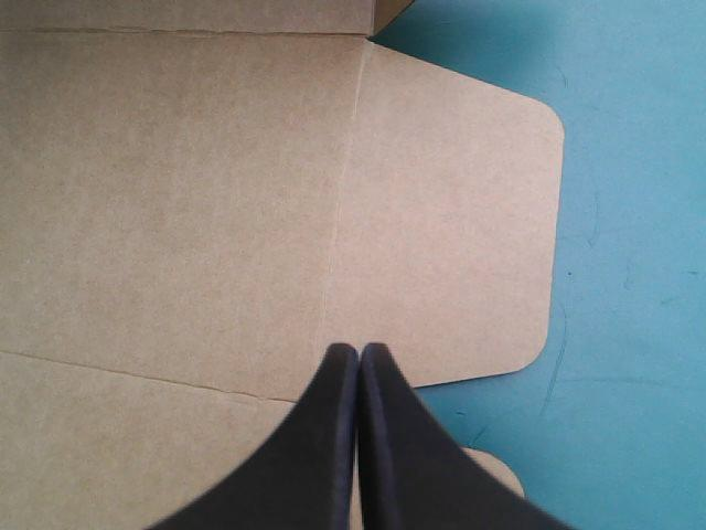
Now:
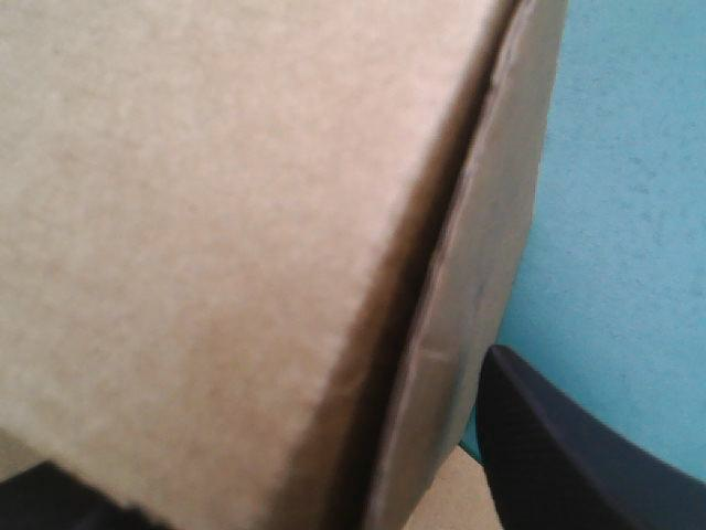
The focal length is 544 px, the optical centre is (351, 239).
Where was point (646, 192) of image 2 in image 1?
out of view
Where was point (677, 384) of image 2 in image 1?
[644, 30]
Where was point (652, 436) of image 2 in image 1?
[632, 69]
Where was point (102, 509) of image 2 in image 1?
on the gripper
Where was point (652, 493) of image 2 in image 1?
on the gripper
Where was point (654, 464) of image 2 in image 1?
on the gripper
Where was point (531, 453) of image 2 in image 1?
on the gripper
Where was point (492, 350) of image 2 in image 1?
on the gripper
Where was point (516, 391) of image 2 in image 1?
on the gripper
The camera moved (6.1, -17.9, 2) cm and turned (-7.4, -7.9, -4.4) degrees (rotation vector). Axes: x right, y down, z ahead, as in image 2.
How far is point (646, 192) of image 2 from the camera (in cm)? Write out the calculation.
In image 1: out of view, so can't triangulate
Depth by eye ≈ 22.6 cm
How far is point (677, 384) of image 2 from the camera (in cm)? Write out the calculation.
In image 1: (644, 30)
Lens distortion: small
With the camera's turn undone = (644, 30) rotated by (7.4, 7.9, 4.4) degrees = (794, -50)
Parallax in y = -50 − 384 = -434 px
Pixels from centre = -50 − 239 = -289 px
Depth = (focal length × move down − pixels from centre × move ahead) / parallax = (544 × (-17.9) − (-289) × 2) / (-434) = (-9737.6 − (-578)) / (-434) = -9159.6 / (-434) = 21.1 cm
